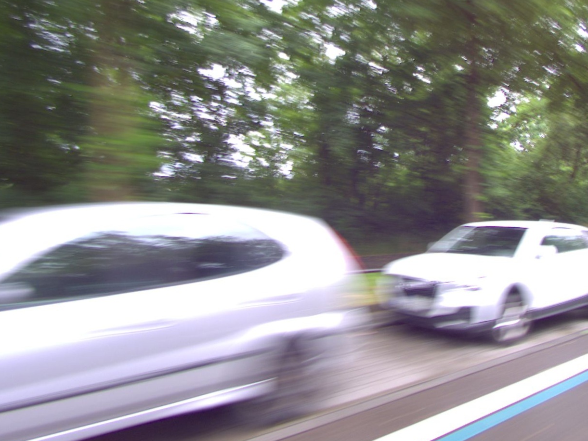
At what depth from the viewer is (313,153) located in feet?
66.1

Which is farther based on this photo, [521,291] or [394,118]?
[394,118]

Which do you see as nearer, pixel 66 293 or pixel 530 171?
pixel 66 293

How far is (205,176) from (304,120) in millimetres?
7055

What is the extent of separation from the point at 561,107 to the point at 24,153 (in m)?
18.9

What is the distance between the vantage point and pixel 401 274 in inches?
245

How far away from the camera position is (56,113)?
37.1 ft

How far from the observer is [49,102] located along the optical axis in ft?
36.6

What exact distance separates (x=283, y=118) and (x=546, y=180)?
1500cm

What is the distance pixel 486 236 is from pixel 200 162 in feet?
32.0

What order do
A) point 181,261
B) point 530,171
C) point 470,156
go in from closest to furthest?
1. point 181,261
2. point 470,156
3. point 530,171

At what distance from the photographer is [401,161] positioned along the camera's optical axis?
78.0 ft

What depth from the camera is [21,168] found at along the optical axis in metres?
13.1

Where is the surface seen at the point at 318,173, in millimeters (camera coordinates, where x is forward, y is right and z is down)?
(18230, 987, -1720)

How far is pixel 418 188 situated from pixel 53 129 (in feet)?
57.0

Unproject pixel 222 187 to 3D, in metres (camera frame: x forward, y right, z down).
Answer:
(13.43, -1.92, -0.90)

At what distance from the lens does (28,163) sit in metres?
14.9

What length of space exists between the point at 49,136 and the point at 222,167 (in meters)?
4.84

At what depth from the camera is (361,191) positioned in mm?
22514

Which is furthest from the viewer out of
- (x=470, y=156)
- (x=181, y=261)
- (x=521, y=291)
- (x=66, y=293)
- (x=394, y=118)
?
(x=394, y=118)

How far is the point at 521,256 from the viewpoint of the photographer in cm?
593

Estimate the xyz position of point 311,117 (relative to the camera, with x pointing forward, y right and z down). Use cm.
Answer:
(1980, 77, -410)

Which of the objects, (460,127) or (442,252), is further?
(460,127)
